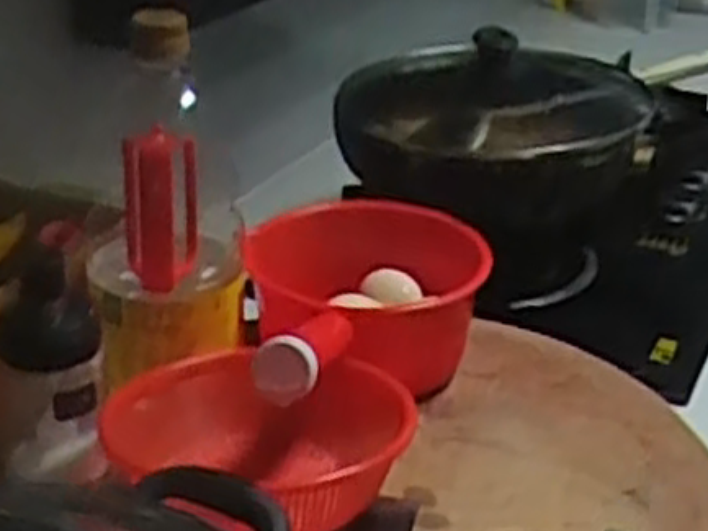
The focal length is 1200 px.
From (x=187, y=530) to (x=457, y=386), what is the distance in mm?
380

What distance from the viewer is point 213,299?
2.575 feet

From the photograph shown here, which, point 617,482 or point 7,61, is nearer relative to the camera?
point 617,482

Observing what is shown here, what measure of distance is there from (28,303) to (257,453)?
0.601ft

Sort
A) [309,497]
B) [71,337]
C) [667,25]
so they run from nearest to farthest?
[309,497] < [71,337] < [667,25]

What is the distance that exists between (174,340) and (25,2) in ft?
1.39

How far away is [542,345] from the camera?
90.8 centimetres

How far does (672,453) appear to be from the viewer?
775 mm

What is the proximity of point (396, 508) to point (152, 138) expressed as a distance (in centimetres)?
26.5

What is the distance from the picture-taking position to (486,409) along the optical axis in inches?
33.35

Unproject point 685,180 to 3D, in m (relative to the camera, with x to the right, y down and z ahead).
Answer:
(0.362, -0.093, 1.309)

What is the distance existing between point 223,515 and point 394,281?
15.49 inches

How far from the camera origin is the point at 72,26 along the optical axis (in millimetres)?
1053

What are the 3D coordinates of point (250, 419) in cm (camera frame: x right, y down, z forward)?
(-6.6, 9.9, 77.0)

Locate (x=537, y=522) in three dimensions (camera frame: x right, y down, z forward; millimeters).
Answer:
(111, 155, 723)

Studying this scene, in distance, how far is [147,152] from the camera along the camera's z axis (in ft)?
2.39

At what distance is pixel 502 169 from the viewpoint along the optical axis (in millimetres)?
1054

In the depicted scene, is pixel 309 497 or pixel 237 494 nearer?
pixel 237 494

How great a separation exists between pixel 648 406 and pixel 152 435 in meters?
0.34

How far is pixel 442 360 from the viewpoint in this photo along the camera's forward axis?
85.7cm

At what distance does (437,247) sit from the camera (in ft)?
2.96

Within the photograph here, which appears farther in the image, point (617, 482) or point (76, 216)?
point (76, 216)

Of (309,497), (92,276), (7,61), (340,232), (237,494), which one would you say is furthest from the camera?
(7,61)
